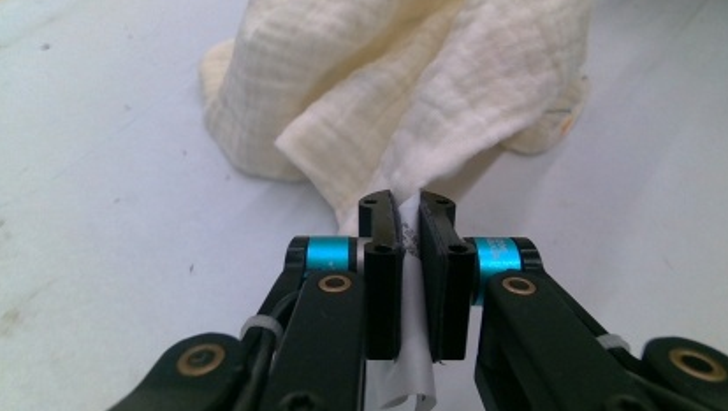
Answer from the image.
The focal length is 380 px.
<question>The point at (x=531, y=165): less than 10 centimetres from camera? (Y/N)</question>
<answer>N</answer>
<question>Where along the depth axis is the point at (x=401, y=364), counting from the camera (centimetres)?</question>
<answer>7.9</answer>
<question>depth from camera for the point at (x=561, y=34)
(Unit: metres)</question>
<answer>0.129</answer>
